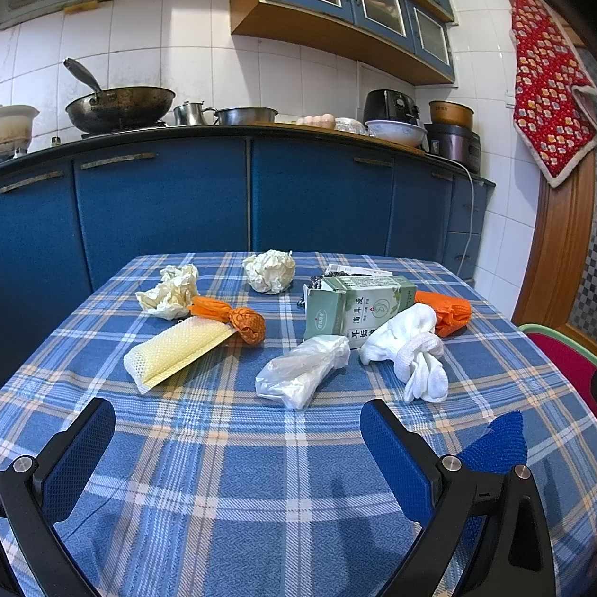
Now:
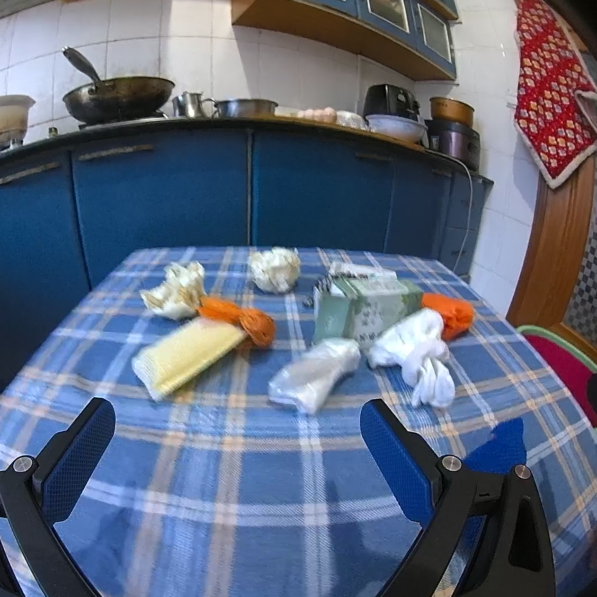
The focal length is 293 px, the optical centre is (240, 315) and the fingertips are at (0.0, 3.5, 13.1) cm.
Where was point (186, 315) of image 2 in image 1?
[180, 315]
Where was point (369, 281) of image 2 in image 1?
[361, 278]
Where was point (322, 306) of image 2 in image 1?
[311, 301]
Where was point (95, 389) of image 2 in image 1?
[88, 385]
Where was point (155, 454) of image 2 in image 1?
[140, 447]
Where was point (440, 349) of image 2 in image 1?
[432, 343]
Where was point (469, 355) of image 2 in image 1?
[467, 353]
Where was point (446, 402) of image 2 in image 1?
[439, 397]
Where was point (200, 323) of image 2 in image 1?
[191, 321]
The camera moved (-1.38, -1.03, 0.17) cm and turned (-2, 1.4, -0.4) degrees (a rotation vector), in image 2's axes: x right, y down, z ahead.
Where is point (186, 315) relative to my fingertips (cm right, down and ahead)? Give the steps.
Match in image 1: (180, 315)
Lens distortion: small
Without the rotation = (180, 315) rotated by (2, -1.4, 0.4) degrees = (172, 304)
Disparity in x = 172 - 186 = -14 px
Pixels from centre = 172 - 240 = -68 px
Depth = (focal length * move right - pixels from centre * move ahead) / disparity = (293 * (-1.38) - (-68) * 0.17) / (-14) = (-404.34 - (-11.56)) / (-14) = -392.78 / (-14) = 28.1 cm
Right of the camera = (x - centre x) * depth / focal length = (186 - 240) * 28.1 / 293 = -5.2 cm
Down from the camera = (y - centre y) * depth / focal length = (315 - 315) * 28.1 / 293 = 0.0 cm
Offset = (right, down, depth) - fingertips = (-5.2, 0.0, 28.1) - (0.0, 3.5, 13.1) = (-5.2, -3.5, 15.0) cm
Between the fingers? no
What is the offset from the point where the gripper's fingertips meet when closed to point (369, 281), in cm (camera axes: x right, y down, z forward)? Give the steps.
Match in image 1: (361, 278)
Lens distortion: too large to triangulate
Depth ~ 23.0 cm
Right of the camera ~ 10.9 cm
Down from the camera ~ -2.9 cm
Offset = (right, down, depth) - fingertips = (10.9, -2.9, 23.0) - (0.0, 3.5, 13.1) = (10.9, -6.4, 9.9) cm
Between the fingers? no
